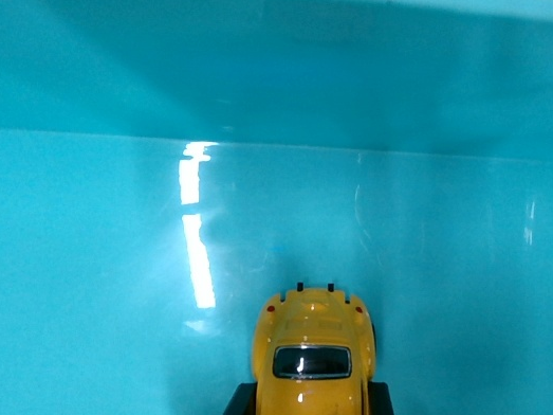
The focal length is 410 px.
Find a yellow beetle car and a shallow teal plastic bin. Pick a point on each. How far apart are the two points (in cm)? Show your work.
Yellow beetle car: pixel (314, 352), depth ≈ 13.6 cm
Shallow teal plastic bin: pixel (450, 156), depth ≈ 18.0 cm
Gap in the image plane ≈ 9.5 cm
Depth gap = 18.0 - 13.6 = 4.4 cm
Total distance = √(gap in the image plane² + depth gap²) = √(9.5² + 4.4²) = 10.5 cm
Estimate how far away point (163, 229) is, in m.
0.170
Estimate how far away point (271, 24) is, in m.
0.084
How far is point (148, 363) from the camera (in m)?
0.174
